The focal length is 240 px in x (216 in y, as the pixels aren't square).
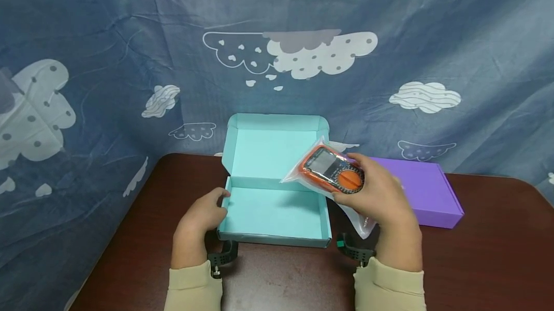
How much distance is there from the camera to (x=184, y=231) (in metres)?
0.378

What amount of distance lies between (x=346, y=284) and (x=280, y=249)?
0.140m

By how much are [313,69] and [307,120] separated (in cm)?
18.1

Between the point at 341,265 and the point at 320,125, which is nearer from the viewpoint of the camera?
the point at 341,265

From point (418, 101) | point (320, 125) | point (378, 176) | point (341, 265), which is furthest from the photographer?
point (320, 125)

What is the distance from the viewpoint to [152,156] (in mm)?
626

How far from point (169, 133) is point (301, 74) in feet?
1.240

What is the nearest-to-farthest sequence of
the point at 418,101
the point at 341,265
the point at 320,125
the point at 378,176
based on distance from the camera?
the point at 378,176, the point at 341,265, the point at 418,101, the point at 320,125

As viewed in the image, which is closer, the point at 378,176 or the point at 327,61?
the point at 378,176

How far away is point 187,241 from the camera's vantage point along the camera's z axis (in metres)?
0.368

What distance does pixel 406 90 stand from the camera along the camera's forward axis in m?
0.590

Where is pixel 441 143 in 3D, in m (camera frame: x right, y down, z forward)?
(0.393, -0.031, 0.626)

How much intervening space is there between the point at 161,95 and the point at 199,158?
1.678 feet

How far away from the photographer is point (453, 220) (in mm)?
537

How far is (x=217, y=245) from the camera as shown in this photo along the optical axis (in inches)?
19.61

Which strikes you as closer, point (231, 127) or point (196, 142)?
point (231, 127)

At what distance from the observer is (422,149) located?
63.1cm

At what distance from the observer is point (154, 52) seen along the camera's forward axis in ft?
1.538

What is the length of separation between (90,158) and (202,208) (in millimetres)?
210

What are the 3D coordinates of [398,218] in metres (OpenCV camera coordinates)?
(0.176, 0.103, 0.371)

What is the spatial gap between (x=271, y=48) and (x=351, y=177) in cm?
31.0

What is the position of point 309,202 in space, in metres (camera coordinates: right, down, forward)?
(0.077, 0.125, 0.583)

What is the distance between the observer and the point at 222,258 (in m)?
0.394
